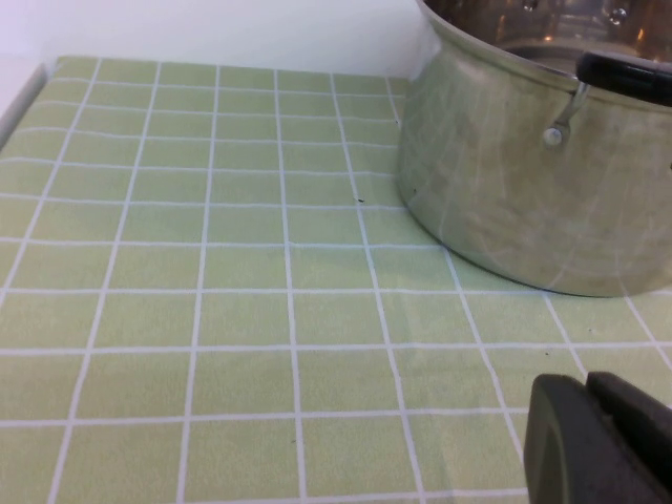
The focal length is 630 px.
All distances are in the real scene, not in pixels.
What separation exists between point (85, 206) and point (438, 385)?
24.5 centimetres

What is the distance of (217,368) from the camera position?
312 mm

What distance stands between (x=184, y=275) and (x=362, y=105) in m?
0.259

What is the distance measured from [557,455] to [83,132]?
0.452 metres

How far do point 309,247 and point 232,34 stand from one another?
26.8cm

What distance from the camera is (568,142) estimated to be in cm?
30.5

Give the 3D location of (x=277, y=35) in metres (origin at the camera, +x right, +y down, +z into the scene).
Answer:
(-0.048, -0.200, 0.566)

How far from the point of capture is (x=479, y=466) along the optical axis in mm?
283

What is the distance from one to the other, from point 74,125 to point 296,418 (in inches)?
12.14

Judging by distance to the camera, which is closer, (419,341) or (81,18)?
(419,341)

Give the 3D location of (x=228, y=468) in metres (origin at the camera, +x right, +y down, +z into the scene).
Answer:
(-0.044, 0.089, 0.271)

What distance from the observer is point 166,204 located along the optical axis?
412 millimetres

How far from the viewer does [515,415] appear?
0.306 metres

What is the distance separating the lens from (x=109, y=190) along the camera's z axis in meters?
0.418

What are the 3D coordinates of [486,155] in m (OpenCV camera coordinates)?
(0.082, -0.056, 0.339)

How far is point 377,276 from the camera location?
376 millimetres

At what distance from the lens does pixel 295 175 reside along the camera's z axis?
0.453 meters

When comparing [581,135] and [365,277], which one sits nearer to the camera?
[581,135]

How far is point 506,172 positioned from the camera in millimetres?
336

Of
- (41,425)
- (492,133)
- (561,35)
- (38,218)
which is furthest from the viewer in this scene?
(561,35)

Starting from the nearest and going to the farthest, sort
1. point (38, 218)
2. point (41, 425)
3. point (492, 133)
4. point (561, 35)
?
1. point (41, 425)
2. point (492, 133)
3. point (38, 218)
4. point (561, 35)

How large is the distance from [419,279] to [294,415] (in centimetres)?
12.4

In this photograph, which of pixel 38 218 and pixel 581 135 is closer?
pixel 581 135
